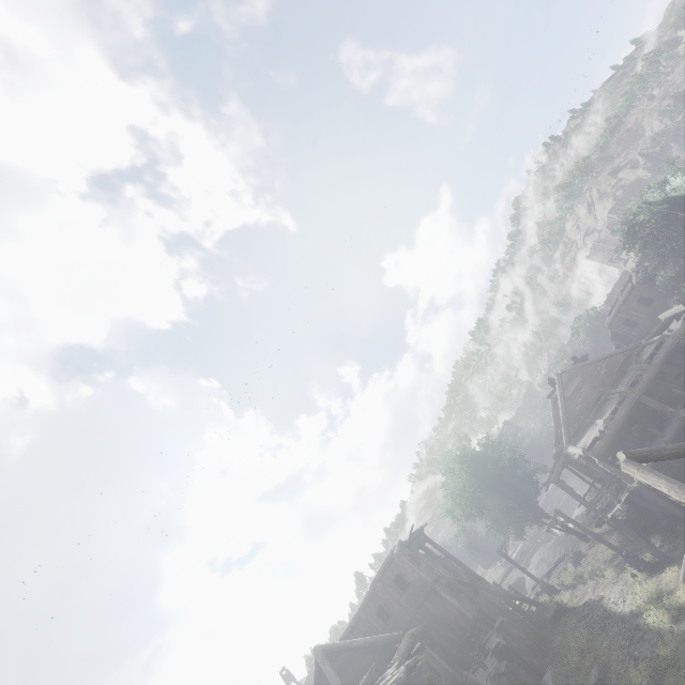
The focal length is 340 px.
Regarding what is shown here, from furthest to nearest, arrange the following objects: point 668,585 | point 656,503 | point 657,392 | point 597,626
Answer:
1. point 657,392
2. point 656,503
3. point 597,626
4. point 668,585

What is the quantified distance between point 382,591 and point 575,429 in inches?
665

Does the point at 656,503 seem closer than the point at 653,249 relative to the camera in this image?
Yes

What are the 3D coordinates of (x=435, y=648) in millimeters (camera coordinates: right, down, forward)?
(5546, 18304, 20516)

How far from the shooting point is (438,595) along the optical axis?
21.2 m

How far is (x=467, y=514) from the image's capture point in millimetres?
30672

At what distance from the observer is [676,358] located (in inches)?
860

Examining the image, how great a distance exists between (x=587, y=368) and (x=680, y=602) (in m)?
13.5

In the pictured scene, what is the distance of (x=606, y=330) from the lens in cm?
6762

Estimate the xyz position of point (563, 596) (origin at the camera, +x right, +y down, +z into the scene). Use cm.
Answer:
(1632, 1878, 2530)

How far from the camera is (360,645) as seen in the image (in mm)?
17953

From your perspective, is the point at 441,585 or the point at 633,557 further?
the point at 441,585

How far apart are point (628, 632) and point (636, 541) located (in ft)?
14.2

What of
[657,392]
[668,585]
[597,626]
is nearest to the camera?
[668,585]

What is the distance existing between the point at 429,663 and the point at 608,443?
50.5 ft

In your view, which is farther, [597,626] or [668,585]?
[597,626]

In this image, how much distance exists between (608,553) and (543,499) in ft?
151

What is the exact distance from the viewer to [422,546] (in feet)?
86.2

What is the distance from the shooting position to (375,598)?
22.8 meters

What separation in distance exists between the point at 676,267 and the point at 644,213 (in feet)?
17.4

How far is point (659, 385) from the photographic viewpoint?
71.7 feet

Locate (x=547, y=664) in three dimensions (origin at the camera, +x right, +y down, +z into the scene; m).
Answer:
(11.73, 18.40, 19.59)

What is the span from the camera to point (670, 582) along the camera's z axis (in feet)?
53.1
